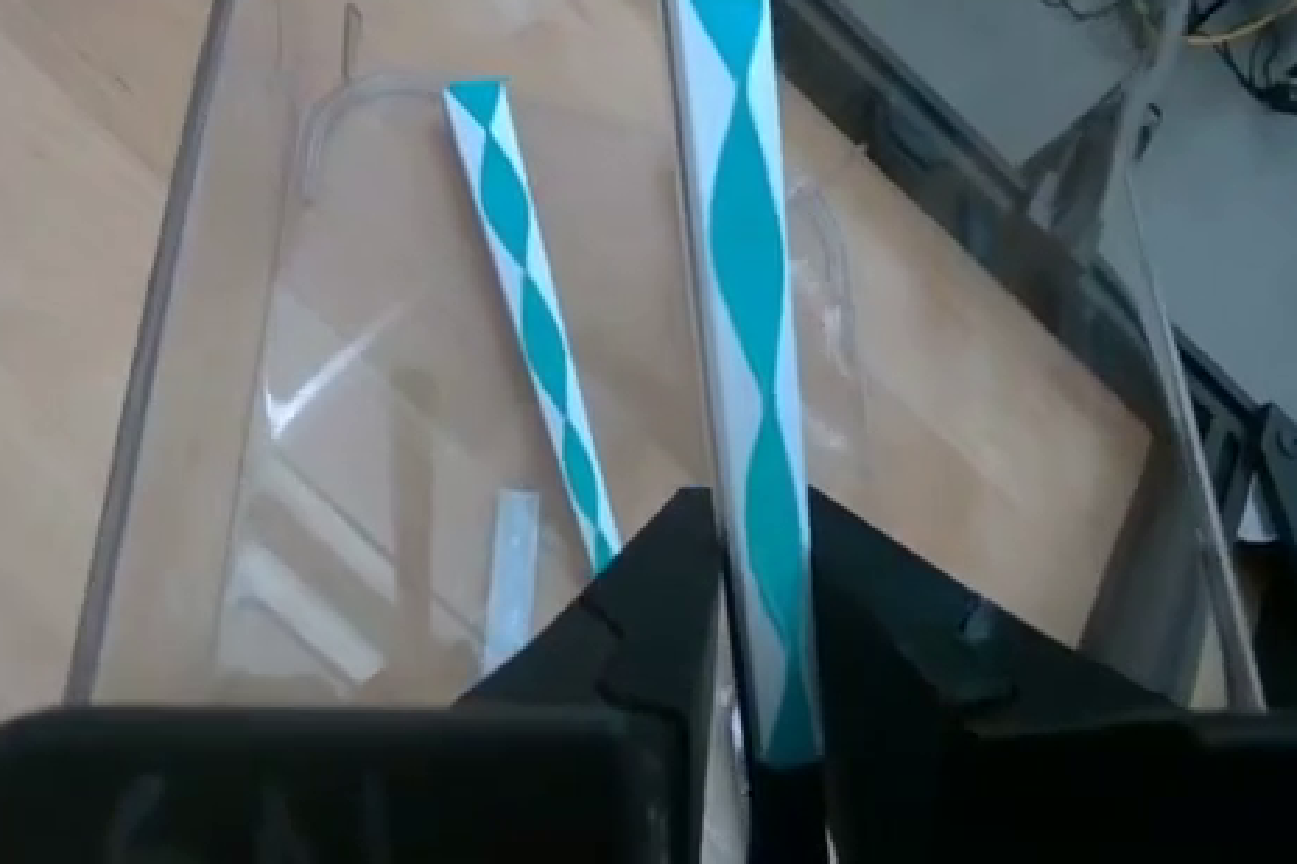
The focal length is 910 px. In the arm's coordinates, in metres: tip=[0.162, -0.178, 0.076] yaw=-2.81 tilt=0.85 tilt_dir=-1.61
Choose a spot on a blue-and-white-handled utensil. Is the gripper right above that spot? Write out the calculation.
Blue-and-white-handled utensil: pixel (733, 222)
Spot straight below the gripper: (538, 620)
Offset right in the image: about -0.019 m (measured in the arm's xy plane; from this camera angle, the point appears right of the landing spot)
Offset up in the image: about 0.015 m
Image right, in the arm's axes = (cos(yaw), sin(yaw)) = (cos(-2.81), sin(-2.81)) = (-0.946, -0.326)
Image up, in the arm's axes = (-sin(yaw), cos(yaw)) = (0.326, -0.946)
Move = offset right * image right + offset up * image up = -0.019 * (-0.946, -0.326) + 0.015 * (0.326, -0.946) = (0.023, -0.008) m
Goal = tip + move = (0.162, -0.178) + (0.023, -0.008) = (0.185, -0.186) m
Length of the move = sqrt(0.023^2 + (-0.008)^2) = 0.024 m
Lined up (within 0.02 m)? 0.024 >= 0.02, so no
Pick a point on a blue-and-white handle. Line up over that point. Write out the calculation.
Blue-and-white handle: pixel (756, 555)
Spot straight below the gripper: (538, 620)
Offset right in the image: about -0.011 m (measured in the arm's xy plane; from this camera angle, the point appears right of the landing spot)
Offset up in the image: about -0.010 m (measured in the arm's xy plane; from this camera angle, the point appears above the landing spot)
Image right, in the arm's axes = (cos(yaw), sin(yaw)) = (cos(-2.81), sin(-2.81)) = (-0.946, -0.326)
Image up, in the arm's axes = (-sin(yaw), cos(yaw)) = (0.326, -0.946)
Move = offset right * image right + offset up * image up = -0.011 * (-0.946, -0.326) + (-0.010) * (0.326, -0.946) = (0.007, 0.013) m
Goal = tip + move = (0.162, -0.178) + (0.007, 0.013) = (0.169, -0.165) m
Length of the move = sqrt(0.007^2 + 0.013^2) = 0.015 m
Lined up to begin with (within 0.02 m)? 0.015 < 0.02, so yes
